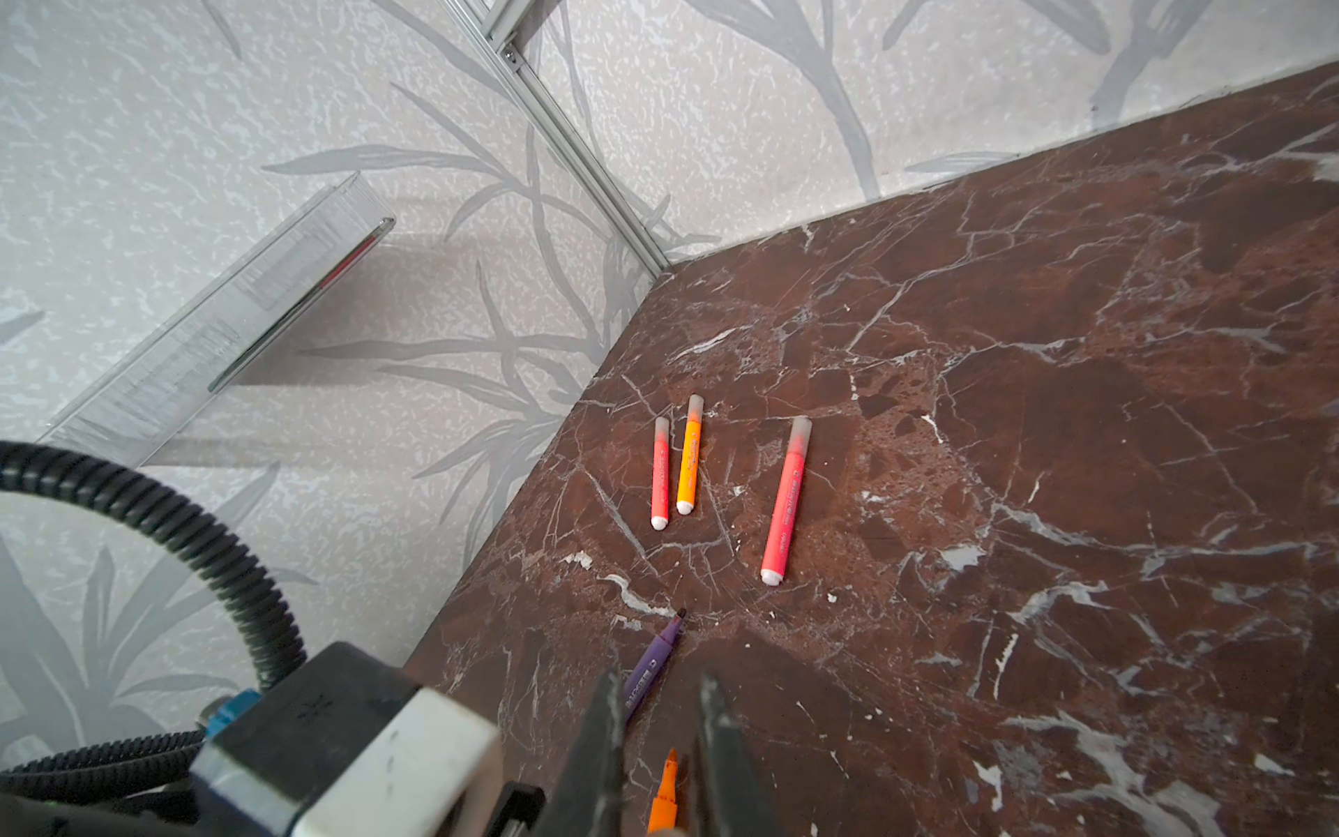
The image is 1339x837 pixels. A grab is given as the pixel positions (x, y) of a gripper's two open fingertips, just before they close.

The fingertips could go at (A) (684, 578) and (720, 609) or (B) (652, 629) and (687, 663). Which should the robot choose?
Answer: B

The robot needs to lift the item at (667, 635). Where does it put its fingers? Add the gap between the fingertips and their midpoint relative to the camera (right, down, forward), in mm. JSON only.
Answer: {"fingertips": [[642, 633], [698, 656]], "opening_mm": 60, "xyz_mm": [13, 157, 357]}

